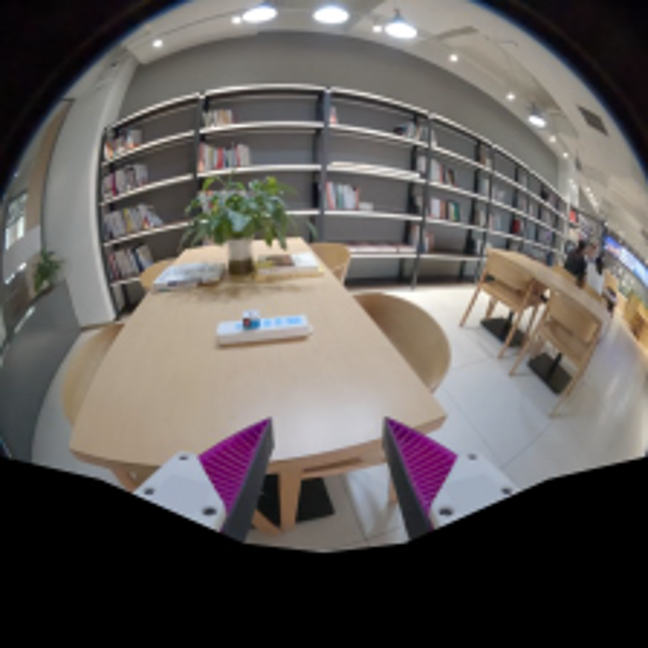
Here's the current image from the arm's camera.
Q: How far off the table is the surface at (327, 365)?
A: Its height is 0.000 m.
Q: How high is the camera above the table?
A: It's 0.316 m up.
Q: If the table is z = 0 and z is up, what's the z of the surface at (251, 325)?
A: It's 0.035 m up.
